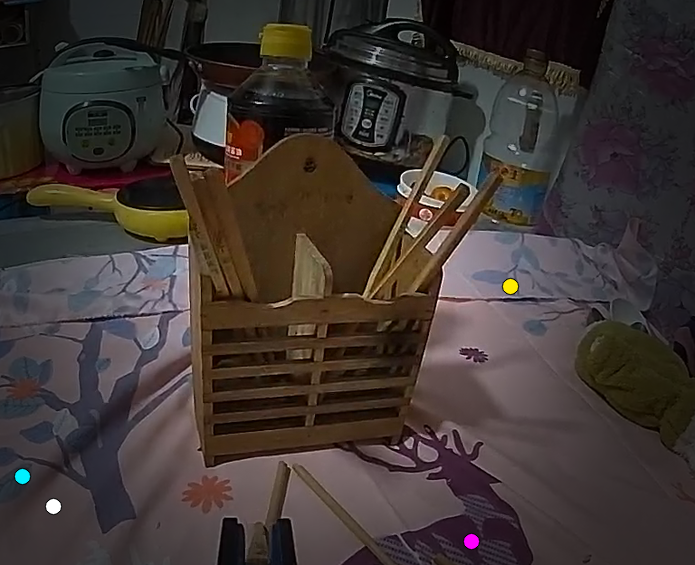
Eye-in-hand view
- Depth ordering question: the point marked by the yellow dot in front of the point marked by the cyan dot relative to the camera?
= No
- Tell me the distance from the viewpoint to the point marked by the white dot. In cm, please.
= 27.4
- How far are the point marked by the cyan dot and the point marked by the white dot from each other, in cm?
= 3.3
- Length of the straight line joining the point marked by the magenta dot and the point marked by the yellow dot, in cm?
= 38.9
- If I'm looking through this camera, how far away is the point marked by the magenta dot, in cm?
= 31.0
